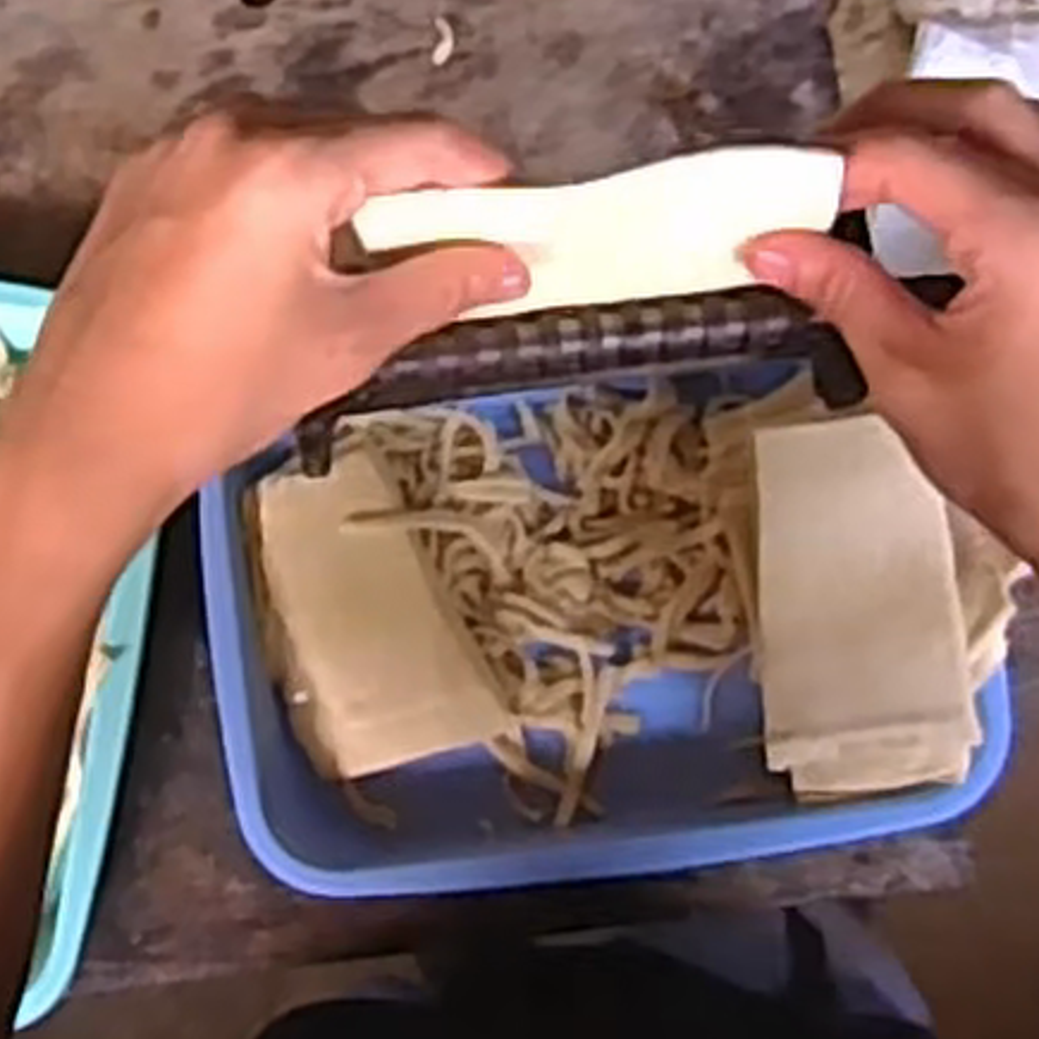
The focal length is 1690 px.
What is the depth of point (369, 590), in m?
0.699
